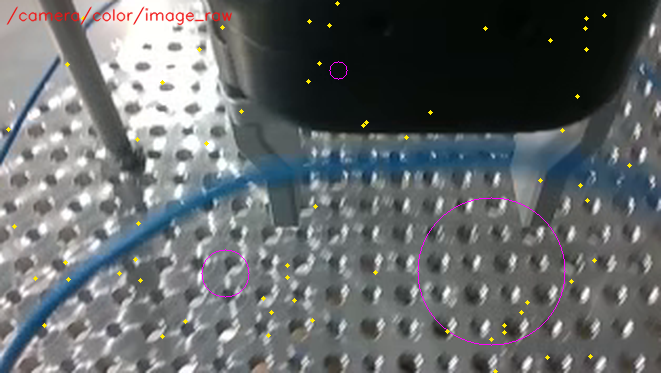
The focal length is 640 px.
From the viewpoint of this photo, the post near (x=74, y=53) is 242 millimeters away.
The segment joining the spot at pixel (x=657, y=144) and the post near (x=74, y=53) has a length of 258 millimeters.
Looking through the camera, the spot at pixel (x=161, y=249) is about 272 millimeters away.
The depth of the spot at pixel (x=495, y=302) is 254 millimeters.
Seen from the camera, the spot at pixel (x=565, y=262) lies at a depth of 263 millimeters.
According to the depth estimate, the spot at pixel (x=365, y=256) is 267 millimeters from the camera.
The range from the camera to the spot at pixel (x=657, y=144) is 298 millimeters.
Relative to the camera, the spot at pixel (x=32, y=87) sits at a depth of 325 millimeters.
